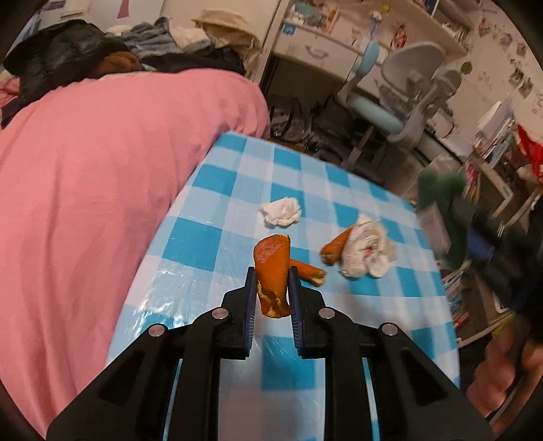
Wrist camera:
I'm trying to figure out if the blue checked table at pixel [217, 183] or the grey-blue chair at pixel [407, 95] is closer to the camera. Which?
The blue checked table.
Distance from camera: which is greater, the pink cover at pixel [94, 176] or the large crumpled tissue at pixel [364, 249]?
The large crumpled tissue.
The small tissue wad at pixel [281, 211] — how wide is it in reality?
3.8 cm.
